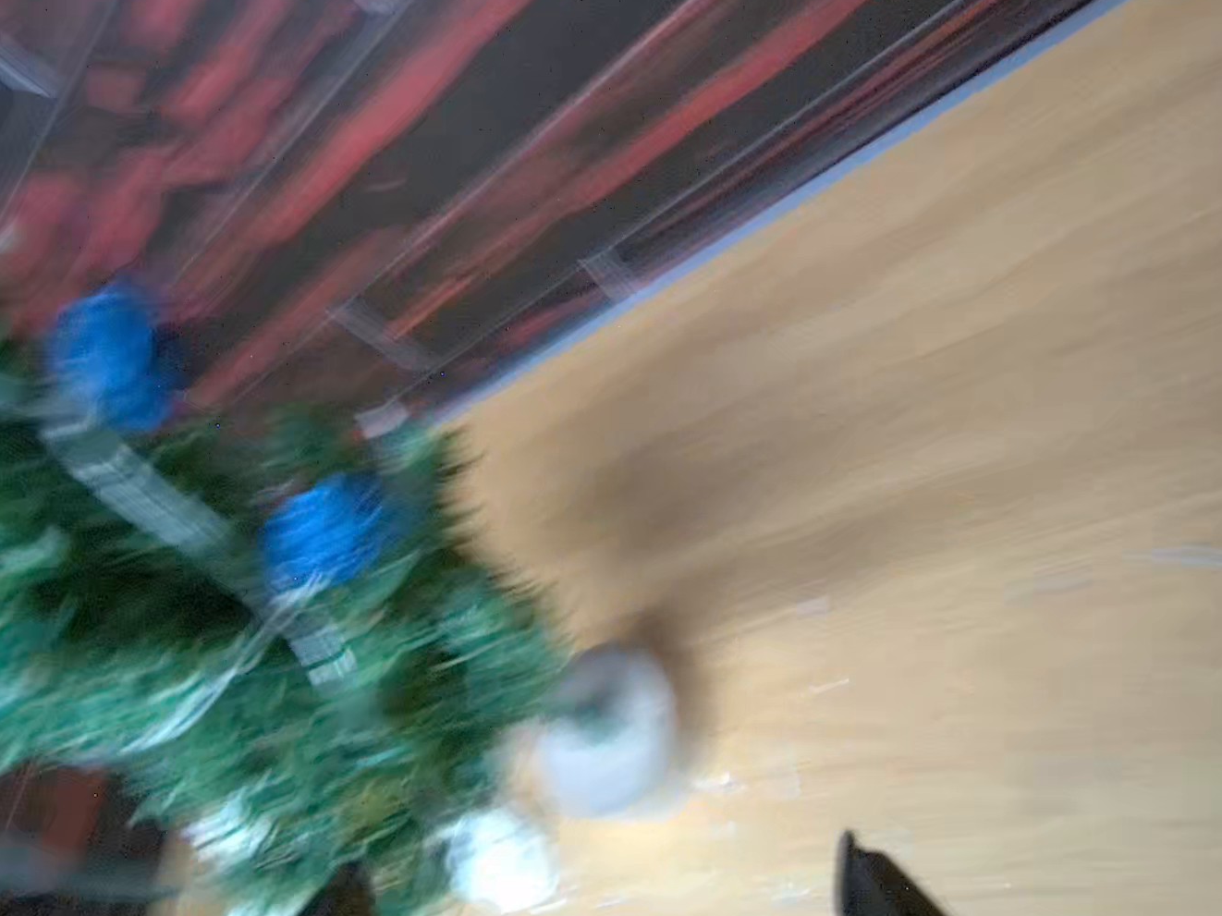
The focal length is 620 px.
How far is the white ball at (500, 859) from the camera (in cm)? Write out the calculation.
Real size ≈ 3.5 cm
Endpoints: (446, 872), (555, 848)
Size in the image = √((555 - 446)² + (872 - 848)²) = 112 px
Depth = focal length × real size / size in the image = 620 × 3.5 / 112 = 19.4 cm
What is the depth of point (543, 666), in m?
0.223
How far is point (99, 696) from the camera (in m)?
0.160
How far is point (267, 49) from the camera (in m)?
0.434
